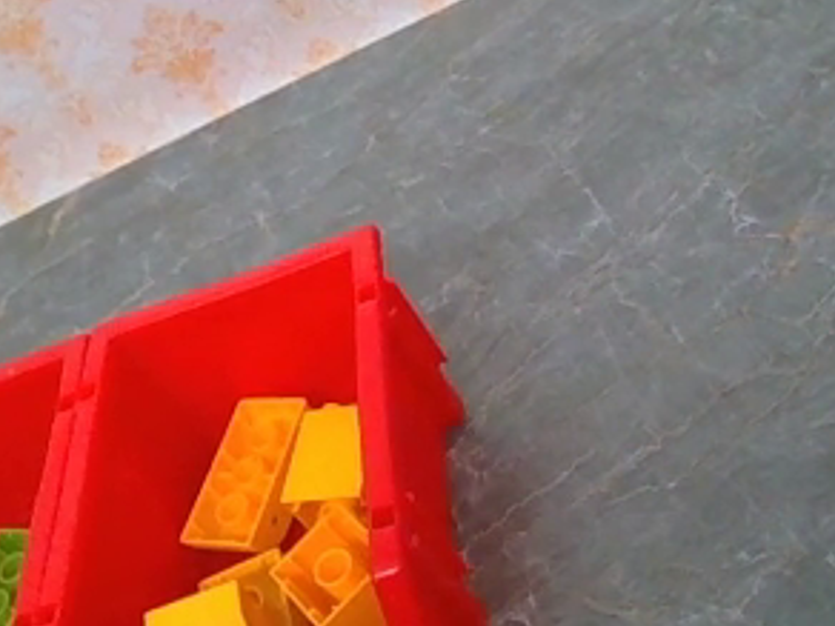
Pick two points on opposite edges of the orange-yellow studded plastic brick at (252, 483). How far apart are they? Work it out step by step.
Actual span ~ 6.3 cm
Edge pixels: (226, 551), (287, 399)
Span in pixels = sqrt((287 - 226)**2 + (551 - 399)**2) = 164 px
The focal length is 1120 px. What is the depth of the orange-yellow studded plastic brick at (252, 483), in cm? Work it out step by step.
Depth = focal length * actual span / span in pixels = 1120 * 6.3 / 164 = 43.0 cm
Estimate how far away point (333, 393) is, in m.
0.44
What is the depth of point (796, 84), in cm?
47.2
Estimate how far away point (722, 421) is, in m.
0.38
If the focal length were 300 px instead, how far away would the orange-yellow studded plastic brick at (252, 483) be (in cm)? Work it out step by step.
Depth = focal length * actual span / span in pixels = 300 * 6.3 / 164 = 11.5 cm
